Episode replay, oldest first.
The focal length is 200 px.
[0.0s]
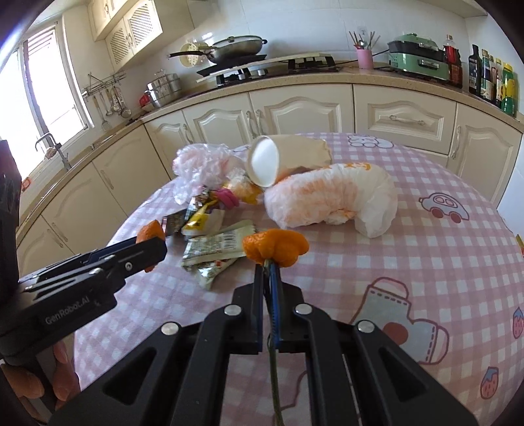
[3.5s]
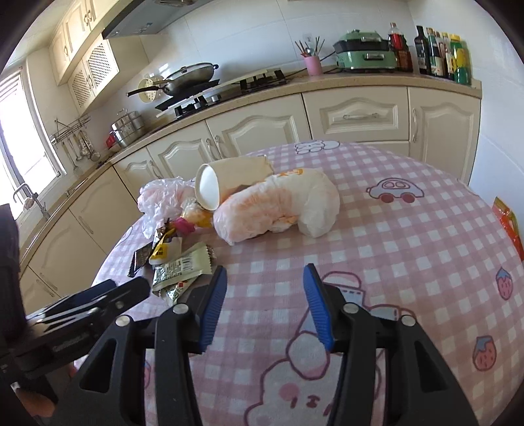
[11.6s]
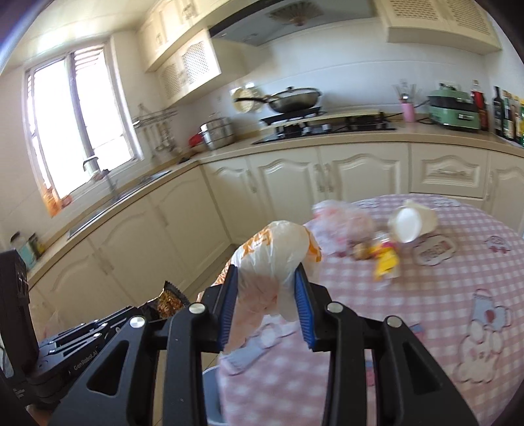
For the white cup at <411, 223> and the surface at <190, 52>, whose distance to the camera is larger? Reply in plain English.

The surface at <190, 52> is farther.

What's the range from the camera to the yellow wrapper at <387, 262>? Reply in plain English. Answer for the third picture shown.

Roughly 22.2 cm from the viewpoint.

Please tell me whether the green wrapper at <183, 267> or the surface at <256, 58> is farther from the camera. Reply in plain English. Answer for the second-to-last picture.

The surface at <256, 58> is the more distant one.

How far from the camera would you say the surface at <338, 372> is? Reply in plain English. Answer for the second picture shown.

About 9.4 cm from the camera.

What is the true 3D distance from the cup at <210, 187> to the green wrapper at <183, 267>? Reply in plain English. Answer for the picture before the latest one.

~9.2 cm

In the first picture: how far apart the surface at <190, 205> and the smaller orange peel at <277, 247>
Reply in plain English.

roughly 15.1 cm

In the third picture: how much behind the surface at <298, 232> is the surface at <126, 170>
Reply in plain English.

Looks like 121.2 cm.

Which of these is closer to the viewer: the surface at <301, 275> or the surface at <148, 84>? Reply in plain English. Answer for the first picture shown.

The surface at <301, 275> sits closer.

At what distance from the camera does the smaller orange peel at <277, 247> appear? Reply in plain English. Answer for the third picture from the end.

11.4 cm from the camera.

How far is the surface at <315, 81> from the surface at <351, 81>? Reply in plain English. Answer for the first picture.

roughly 13.2 cm

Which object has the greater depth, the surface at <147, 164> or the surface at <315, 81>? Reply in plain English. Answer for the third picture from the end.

The surface at <147, 164> lies farther out.

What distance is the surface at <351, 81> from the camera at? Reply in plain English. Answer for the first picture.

The depth is 51.5 cm.

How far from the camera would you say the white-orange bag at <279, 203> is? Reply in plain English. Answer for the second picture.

Its depth is about 18.4 cm.

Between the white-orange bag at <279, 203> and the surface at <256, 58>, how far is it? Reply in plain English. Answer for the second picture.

Roughly 124.3 cm.

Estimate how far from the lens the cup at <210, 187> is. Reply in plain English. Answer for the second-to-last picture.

Close to 21.9 cm.

